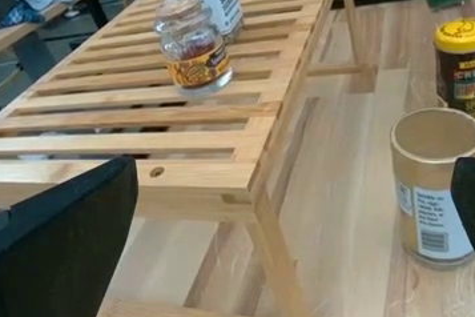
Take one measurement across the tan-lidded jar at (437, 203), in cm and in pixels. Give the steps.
Real span ≈ 12.6 cm
Edges: (437, 108), (437, 267)
Span in the image = 267 − 108 = 159 px
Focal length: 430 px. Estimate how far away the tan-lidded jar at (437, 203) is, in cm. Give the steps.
Depth = focal length × real span / span in the image = 430 × 12.6 / 159 = 34.1 cm
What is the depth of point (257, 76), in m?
0.306
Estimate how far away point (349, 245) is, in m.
0.381
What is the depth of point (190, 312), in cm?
36.2
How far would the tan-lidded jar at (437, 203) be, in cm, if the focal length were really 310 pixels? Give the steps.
Depth = focal length × real span / span in the image = 310 × 12.6 / 159 = 24.6 cm
